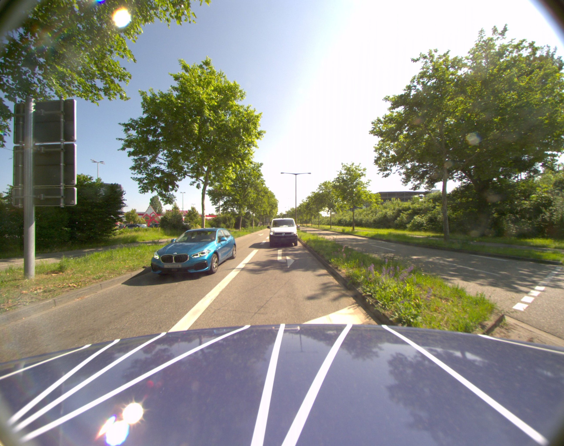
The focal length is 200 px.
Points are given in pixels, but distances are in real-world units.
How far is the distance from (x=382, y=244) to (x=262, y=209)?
33.5 metres

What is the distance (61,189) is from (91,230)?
11798mm

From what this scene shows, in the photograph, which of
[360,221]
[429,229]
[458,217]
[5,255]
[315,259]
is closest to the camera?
[315,259]

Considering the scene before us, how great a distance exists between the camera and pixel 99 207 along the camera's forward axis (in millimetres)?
13904

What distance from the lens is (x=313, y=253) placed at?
31.9 feet

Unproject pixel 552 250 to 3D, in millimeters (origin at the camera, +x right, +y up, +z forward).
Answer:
(16548, -1572, 12160)

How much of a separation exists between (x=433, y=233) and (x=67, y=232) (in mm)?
38435

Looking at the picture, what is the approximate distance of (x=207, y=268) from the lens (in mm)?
5893

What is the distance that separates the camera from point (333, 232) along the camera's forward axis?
37224 millimetres

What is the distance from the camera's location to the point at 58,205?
5.32 metres

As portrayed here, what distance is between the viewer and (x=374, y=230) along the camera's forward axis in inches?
1677

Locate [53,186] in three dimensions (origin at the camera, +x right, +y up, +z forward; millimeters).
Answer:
(-6297, 1050, 5439)

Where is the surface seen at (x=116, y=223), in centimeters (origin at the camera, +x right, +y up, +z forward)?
(-1272, 9, 1509)

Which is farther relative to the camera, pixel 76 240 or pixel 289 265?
pixel 76 240

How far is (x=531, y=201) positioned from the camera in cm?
1959

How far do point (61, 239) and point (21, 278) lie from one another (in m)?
8.15

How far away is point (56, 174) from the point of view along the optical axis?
543 centimetres

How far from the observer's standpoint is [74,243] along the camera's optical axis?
13038 mm

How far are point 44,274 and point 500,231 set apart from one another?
104ft

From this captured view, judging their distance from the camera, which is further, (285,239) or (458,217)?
(458,217)

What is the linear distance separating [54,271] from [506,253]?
20.9 meters

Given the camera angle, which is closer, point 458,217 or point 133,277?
point 133,277

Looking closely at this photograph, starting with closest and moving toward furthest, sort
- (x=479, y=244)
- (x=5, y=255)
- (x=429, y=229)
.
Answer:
(x=5, y=255), (x=479, y=244), (x=429, y=229)
